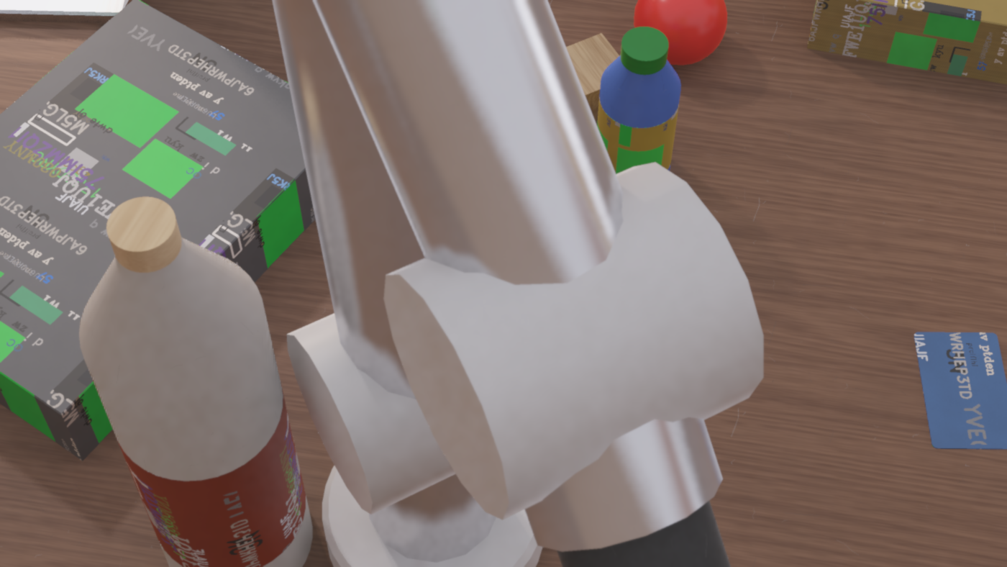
**Question:** Depth of the card at pixel (963, 389) from the viewer?
**Answer:** The card at pixel (963, 389) sits about 1000 mm away.

**Question:** From the camera's point of view, which is nearer: pixel (945, 345) or the bottle at pixel (195, 396)?
**Answer:** The bottle at pixel (195, 396) sits closer.

**Question:** In this picture, how far from the camera is pixel (229, 57)?
**Answer:** Depth: 1086 mm.

**Question:** Work out whether pixel (207, 304) or pixel (236, 179) is the more distant one.
**Answer:** Pixel (236, 179) is farther.

**Question:** How far away from the viewer does pixel (370, 481) sit?
**Answer:** Estimated at 755 mm.

**Question:** Pixel (189, 557): more than 400 mm from the lens or not?
**Answer:** yes

**Question:** Estimate the camera's range to pixel (618, 425).
**Answer:** Estimated at 559 mm.

**Question:** The bottle at pixel (195, 396) and the card at pixel (963, 389): distance?
**Answer:** My estimate is 514 mm.

